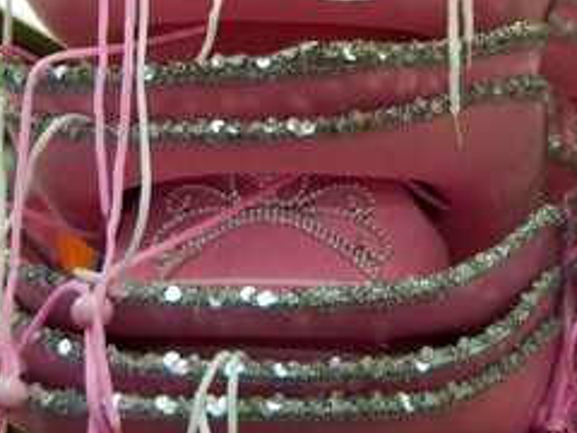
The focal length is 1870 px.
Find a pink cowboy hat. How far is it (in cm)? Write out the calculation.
Position in the image: (318, 390)
Edges: (15, 414), (549, 381)
Apparent size = √((549 − 15)² + (414 − 381)²) = 535 px
True size ≈ 26.4 cm
Depth = focal length × true size ÷ apparent size = 1870 × 26.4 ÷ 535 = 92.3 cm
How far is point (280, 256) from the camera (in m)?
0.98
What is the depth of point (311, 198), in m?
0.99
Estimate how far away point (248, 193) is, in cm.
100.0
